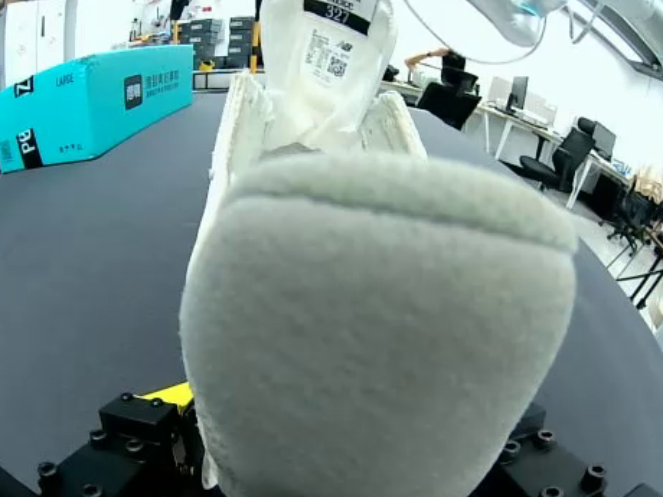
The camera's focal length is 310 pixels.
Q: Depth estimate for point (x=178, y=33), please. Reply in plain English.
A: Along the camera's viewing axis, point (x=178, y=33) is 196 centimeters out.
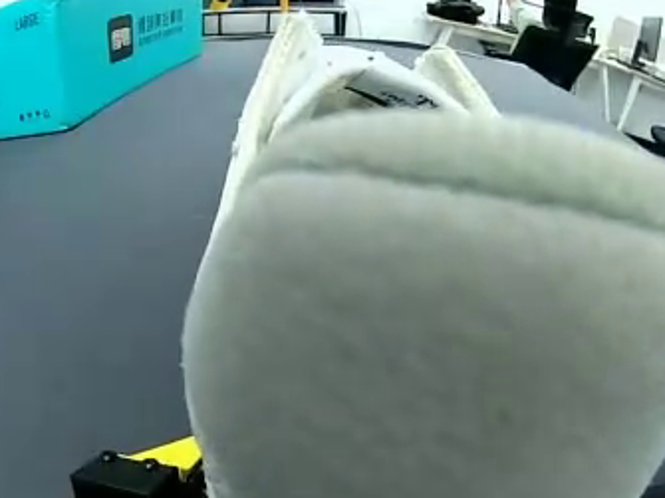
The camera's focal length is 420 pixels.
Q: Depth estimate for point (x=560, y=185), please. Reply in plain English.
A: Along the camera's viewing axis, point (x=560, y=185) is 4 centimeters out.
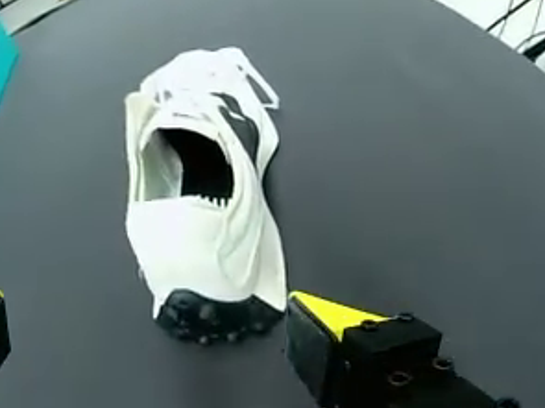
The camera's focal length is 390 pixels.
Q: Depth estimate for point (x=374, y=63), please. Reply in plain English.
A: Along the camera's viewing axis, point (x=374, y=63) is 39 centimeters out.
